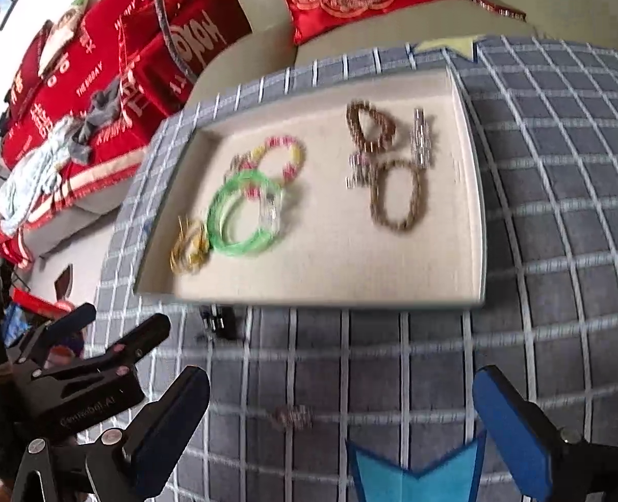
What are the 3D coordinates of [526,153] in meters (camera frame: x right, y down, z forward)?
(0.168, -0.082, 0.195)

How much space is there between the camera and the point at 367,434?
0.168 meters

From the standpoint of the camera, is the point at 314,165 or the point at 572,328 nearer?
the point at 572,328

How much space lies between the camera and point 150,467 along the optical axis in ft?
0.201

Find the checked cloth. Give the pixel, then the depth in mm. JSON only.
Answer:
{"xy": [603, 248], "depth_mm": 143}

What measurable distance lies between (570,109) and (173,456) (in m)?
0.360

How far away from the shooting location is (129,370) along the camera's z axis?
128 millimetres

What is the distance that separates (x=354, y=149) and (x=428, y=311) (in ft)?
0.500

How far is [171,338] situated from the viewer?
0.885ft

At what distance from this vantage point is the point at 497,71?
24.0cm

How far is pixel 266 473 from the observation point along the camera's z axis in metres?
0.181

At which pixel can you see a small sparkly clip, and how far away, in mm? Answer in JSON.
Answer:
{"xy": [291, 417], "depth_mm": 193}

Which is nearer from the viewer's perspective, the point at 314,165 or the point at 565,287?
the point at 565,287

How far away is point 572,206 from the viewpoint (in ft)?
0.538

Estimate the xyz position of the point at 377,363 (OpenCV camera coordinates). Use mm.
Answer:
(42, 70, 184)

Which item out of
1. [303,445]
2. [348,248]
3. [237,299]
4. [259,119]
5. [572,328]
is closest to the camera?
[572,328]

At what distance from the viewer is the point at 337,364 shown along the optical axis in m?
0.195

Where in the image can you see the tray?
(308, 297)

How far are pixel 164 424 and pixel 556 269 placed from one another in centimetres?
22.1

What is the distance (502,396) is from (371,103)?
0.277 metres
